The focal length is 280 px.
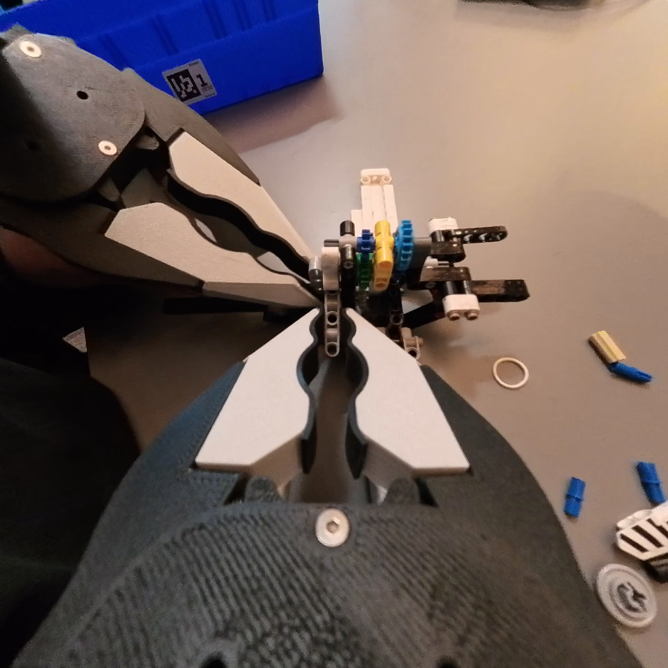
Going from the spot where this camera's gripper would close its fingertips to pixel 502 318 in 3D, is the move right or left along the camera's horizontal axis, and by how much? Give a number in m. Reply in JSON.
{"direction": "right", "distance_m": 0.099}

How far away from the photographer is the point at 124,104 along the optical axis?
120mm

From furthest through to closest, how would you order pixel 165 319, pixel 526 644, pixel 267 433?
pixel 165 319 → pixel 267 433 → pixel 526 644

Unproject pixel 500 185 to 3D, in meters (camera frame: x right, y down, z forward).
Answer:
(0.121, -0.108, 0.203)

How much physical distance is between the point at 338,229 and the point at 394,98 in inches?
6.34

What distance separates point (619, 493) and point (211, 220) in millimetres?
243

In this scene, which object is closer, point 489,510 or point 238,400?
point 489,510

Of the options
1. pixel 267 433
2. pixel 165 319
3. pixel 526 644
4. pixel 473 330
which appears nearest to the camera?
pixel 526 644

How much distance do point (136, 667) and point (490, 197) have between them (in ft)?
0.840

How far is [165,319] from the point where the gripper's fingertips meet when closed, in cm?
13.2

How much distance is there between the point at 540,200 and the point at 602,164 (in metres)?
0.052

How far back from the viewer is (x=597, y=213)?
0.181 metres

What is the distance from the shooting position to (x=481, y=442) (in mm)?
69

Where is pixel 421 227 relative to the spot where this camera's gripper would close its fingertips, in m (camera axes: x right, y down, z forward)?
(0.063, -0.062, 0.047)

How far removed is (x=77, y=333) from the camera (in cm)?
21.9

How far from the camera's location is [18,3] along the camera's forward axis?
3.850ft

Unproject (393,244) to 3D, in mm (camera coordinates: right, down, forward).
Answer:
(27, -41, 127)

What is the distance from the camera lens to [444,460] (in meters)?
0.065

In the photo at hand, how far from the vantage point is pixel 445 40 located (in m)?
0.287

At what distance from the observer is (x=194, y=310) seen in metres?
0.188

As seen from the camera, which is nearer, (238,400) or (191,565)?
(191,565)

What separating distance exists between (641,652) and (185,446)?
0.180 m

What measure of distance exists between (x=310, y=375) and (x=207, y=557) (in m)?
0.064

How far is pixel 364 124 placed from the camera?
0.256 metres

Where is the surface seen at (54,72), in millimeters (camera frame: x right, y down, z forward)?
(-110, -103, 111)

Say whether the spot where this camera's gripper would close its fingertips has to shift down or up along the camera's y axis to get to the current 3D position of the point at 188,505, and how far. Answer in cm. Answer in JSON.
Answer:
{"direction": "down", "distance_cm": 4.9}

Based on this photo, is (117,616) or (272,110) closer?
(117,616)
